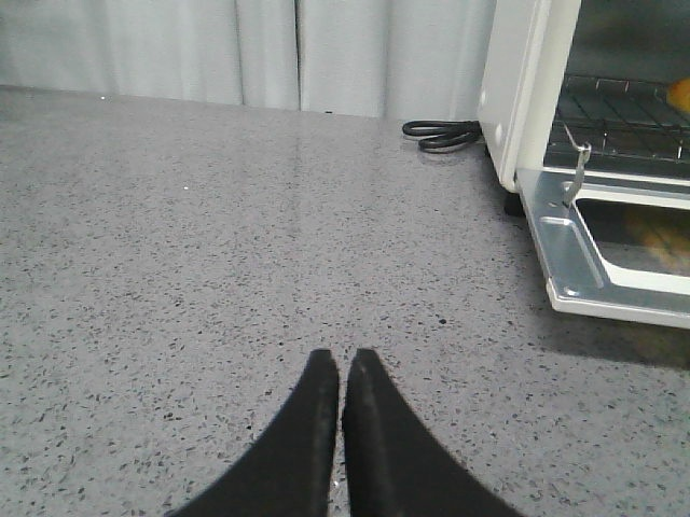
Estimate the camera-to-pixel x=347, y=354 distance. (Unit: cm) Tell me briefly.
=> From the viewpoint of this photo, pixel x=347, y=354 is 25.6 cm away.
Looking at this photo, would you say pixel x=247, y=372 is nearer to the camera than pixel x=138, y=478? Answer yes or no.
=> no
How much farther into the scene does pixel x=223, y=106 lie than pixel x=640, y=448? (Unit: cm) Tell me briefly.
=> Seen from the camera, pixel x=223, y=106 lies further off than pixel x=640, y=448 by about 44.3 cm.
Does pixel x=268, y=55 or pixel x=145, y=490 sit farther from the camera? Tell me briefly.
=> Of pixel x=268, y=55 and pixel x=145, y=490, the one sitting further away is pixel x=268, y=55.
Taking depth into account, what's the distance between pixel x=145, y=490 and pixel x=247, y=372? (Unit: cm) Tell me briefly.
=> The estimated distance from pixel x=247, y=372 to pixel x=145, y=490 is 6.6 cm.
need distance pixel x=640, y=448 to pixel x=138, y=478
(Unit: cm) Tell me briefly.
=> The vector from pixel x=640, y=448 to pixel x=138, y=478 has a length of 19.3 cm.
